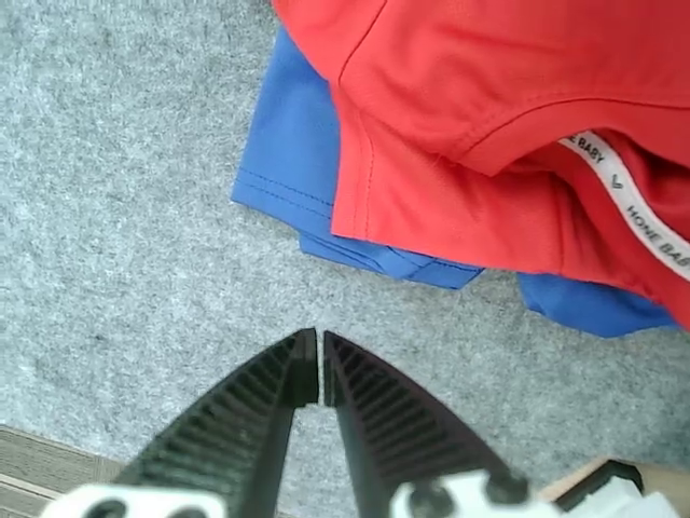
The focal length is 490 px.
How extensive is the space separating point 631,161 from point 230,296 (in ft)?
0.62

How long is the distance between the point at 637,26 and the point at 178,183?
203 mm

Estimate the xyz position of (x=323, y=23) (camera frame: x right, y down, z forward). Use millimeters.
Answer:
(-7, -91, 189)

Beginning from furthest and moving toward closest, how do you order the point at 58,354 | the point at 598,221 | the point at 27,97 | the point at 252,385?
the point at 58,354, the point at 27,97, the point at 598,221, the point at 252,385

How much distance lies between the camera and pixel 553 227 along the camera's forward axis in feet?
0.61

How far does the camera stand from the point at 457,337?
0.793ft

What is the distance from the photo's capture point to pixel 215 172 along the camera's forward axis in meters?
0.24

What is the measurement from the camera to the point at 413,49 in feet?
0.57

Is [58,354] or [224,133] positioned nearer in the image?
[224,133]

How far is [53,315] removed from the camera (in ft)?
0.91

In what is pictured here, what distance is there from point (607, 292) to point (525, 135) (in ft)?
0.25

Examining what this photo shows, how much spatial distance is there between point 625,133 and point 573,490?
0.19m

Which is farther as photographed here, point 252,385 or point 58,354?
point 58,354

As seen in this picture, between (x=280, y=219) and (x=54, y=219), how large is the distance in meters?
0.13

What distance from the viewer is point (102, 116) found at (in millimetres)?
246

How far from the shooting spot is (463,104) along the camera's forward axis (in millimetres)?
173

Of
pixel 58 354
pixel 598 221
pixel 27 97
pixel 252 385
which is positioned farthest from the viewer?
pixel 58 354

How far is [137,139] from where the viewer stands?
0.25 m

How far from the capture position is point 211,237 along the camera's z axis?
0.25 meters

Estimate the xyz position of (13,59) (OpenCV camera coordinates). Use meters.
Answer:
(-0.168, -0.102, 0.247)

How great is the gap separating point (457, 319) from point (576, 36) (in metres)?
0.13

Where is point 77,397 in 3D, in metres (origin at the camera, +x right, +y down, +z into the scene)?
(-0.157, 0.081, 0.288)

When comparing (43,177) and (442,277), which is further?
(43,177)
